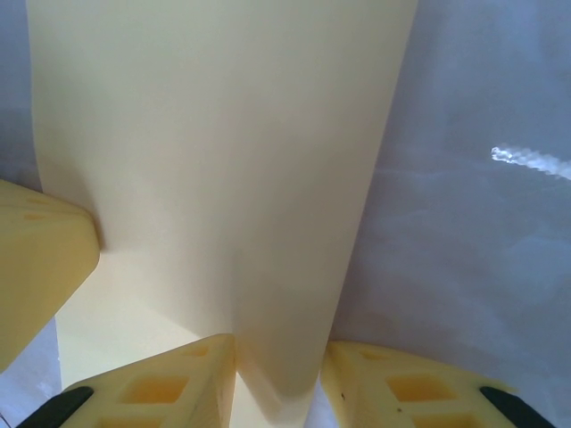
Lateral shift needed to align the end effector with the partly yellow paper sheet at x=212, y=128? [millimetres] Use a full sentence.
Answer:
Seen from the wrist camera, the partly yellow paper sheet is offset from the fingertips by 16 mm left.
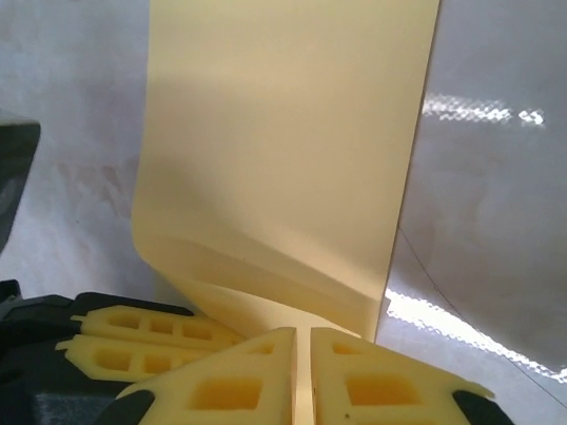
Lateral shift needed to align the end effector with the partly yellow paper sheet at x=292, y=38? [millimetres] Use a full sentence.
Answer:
Seen from the wrist camera, the partly yellow paper sheet is offset from the fingertips by 3 mm left.
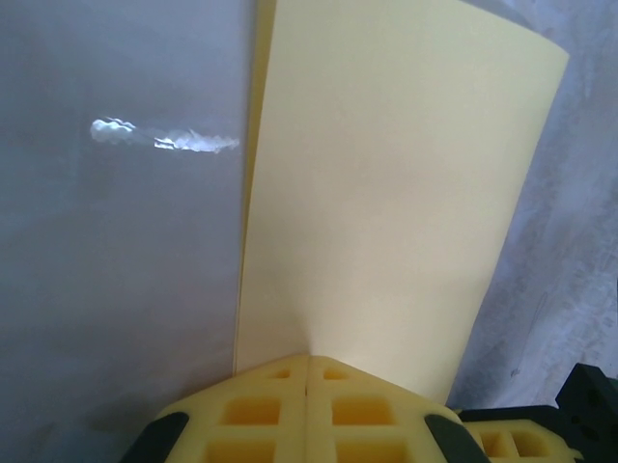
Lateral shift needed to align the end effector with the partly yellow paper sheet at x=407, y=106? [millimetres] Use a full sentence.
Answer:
Seen from the wrist camera, the partly yellow paper sheet is offset from the fingertips by 19 mm right.
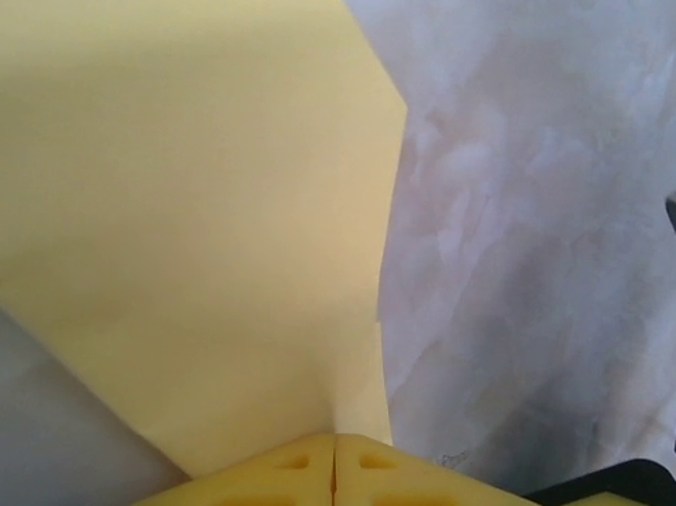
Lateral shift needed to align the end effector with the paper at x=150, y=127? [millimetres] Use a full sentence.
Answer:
Seen from the wrist camera, the paper is offset from the fingertips by 22 mm left.
